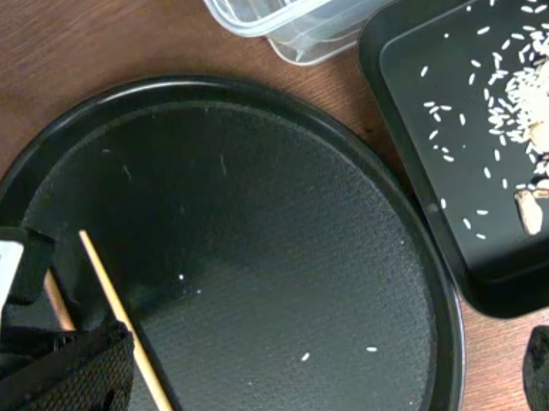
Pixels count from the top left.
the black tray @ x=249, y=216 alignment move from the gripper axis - Left by 5.3cm, down by 8.3cm
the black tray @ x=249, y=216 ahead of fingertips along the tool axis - 20.5cm
